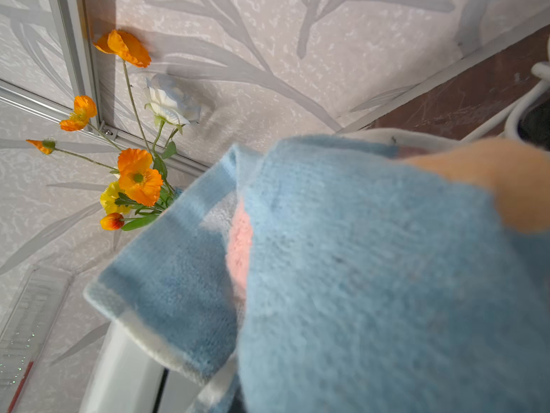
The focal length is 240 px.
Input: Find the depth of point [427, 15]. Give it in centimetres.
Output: 25.0
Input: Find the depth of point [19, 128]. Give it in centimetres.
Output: 52.9
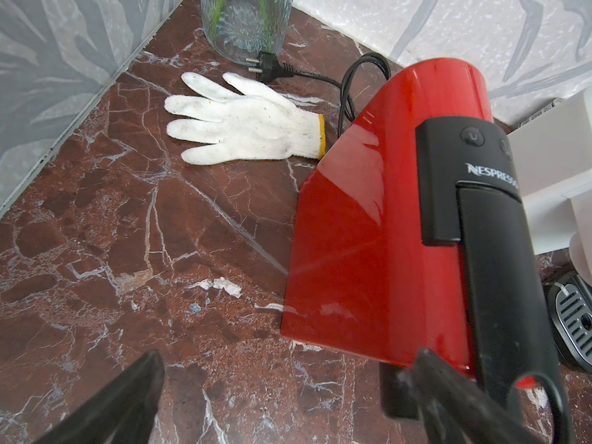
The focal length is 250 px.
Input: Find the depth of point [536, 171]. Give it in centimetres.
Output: 24.6
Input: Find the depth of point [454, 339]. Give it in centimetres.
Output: 10.8
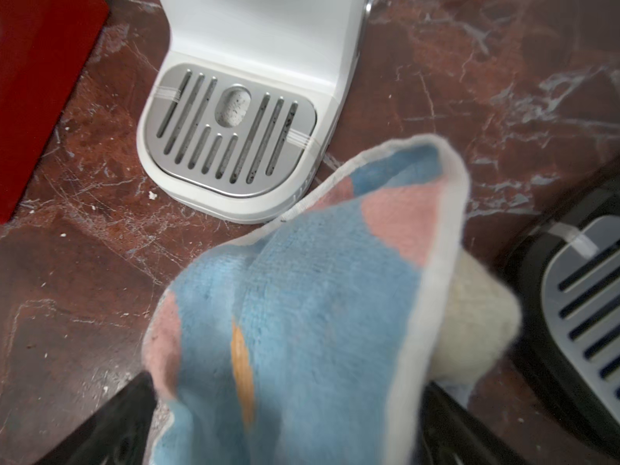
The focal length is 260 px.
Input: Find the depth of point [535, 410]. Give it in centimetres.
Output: 15.4
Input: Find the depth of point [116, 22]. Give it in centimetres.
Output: 19.5
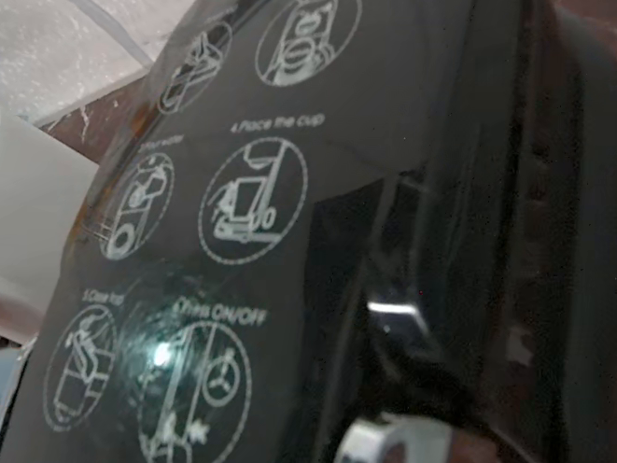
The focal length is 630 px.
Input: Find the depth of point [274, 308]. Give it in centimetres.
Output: 9.7
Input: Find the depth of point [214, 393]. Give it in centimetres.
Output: 9.5
